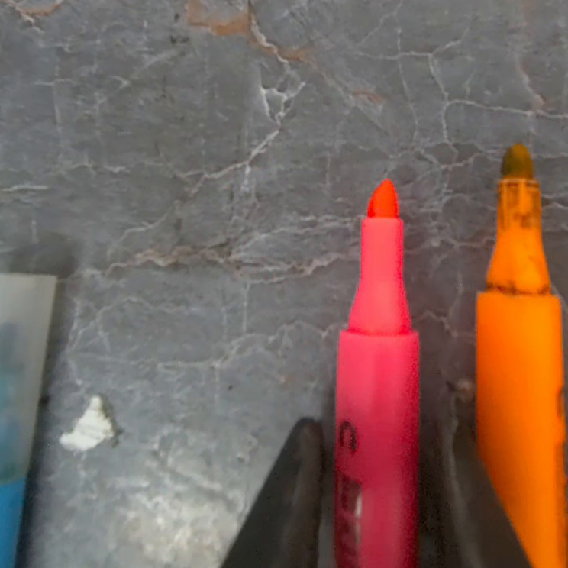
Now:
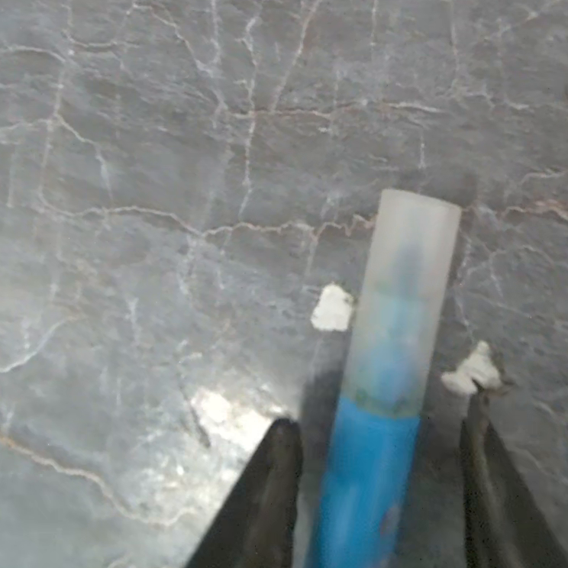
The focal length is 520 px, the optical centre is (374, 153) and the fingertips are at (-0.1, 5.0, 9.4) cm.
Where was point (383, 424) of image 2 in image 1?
out of view
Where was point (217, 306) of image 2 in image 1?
out of view
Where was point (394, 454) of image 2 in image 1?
out of view
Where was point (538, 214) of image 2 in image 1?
[137, 266]
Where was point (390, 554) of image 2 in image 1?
out of view
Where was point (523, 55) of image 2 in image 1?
[118, 121]
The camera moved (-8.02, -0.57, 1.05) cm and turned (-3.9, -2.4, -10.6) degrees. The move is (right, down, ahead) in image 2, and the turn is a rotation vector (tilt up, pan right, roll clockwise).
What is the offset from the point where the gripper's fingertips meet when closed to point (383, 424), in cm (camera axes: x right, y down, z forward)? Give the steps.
In image 1: out of view, so can't triangulate
Estimated depth: about 9.0 cm
Right of the camera: about 0.2 cm
Down from the camera: about 4.4 cm
From the fingertips = (right, down, depth) - fingertips = (0.2, 4.4, 9.0) - (-0.1, 5.0, 9.4) = (0.3, -0.6, -0.4) cm
Would the fingertips close on that exact spot? yes
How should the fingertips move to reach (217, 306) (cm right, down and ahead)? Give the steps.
In image 1: out of view, so can't triangulate
Estimated depth: about 10.7 cm
Right of the camera: about -3.2 cm
Down from the camera: about 3.0 cm
From the fingertips = (right, down, depth) - fingertips = (-3.2, 3.0, 10.7) - (-0.1, 5.0, 9.4) = (-3.1, -2.0, 1.3) cm
Would the fingertips close on that exact spot? no
